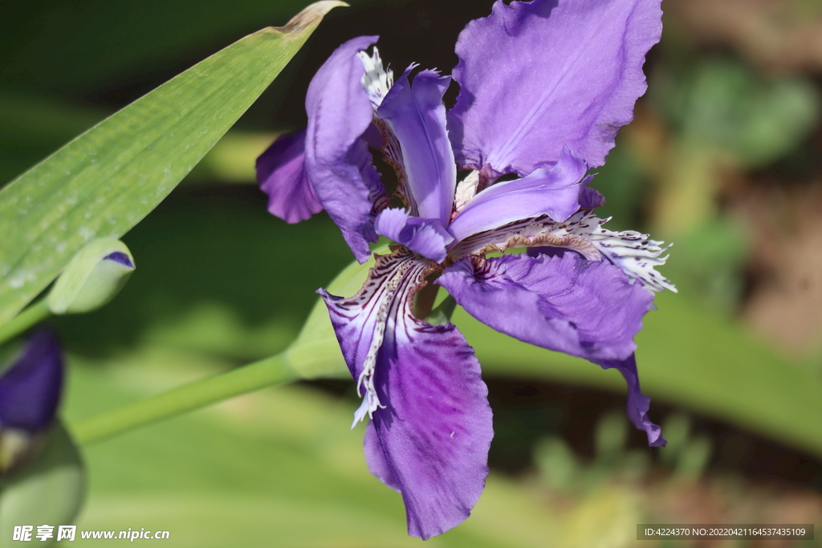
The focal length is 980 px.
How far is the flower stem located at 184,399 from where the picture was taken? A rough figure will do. 0.19m.
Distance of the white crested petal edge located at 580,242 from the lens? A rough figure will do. 0.19m.
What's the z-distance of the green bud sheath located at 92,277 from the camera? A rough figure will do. 0.18m.
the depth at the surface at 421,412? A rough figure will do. 0.17m.
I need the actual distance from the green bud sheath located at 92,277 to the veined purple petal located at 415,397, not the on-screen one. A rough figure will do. 0.06m.
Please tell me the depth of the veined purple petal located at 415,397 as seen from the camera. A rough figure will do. 0.17m.
